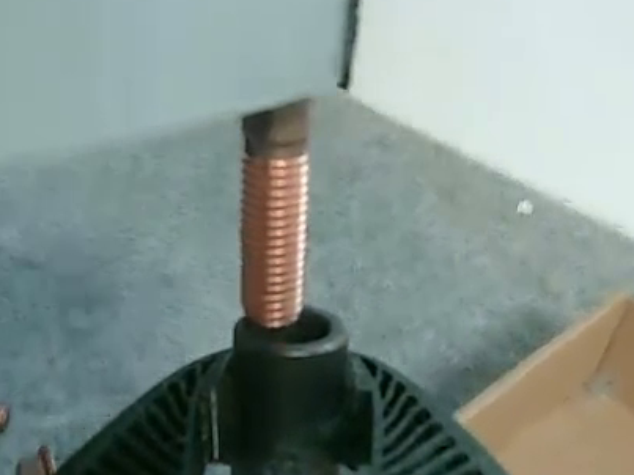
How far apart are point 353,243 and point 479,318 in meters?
0.080

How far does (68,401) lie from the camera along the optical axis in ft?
0.866

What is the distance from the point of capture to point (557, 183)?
49.0 cm

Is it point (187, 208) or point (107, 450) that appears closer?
point (107, 450)

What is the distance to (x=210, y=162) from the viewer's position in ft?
1.406

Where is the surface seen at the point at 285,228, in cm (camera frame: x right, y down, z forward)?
(-0.5, -0.1, 10.3)

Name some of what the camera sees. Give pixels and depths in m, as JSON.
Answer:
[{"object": "black sleeve", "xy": [283, 456], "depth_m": 0.111}]

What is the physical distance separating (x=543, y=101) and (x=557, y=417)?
0.244 m

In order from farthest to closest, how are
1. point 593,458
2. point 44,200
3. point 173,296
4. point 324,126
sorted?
point 324,126, point 44,200, point 173,296, point 593,458

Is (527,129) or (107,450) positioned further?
(527,129)

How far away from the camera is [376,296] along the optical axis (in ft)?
1.169

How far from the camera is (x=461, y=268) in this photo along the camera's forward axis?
0.394 metres

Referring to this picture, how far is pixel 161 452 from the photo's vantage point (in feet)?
0.317

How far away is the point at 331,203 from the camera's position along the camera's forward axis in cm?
42.0

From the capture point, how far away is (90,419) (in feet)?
0.852

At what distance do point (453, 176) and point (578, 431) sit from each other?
0.728ft

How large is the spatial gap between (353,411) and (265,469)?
0.016 m

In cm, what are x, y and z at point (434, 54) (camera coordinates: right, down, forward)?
(8.6, -13.3, 51.1)
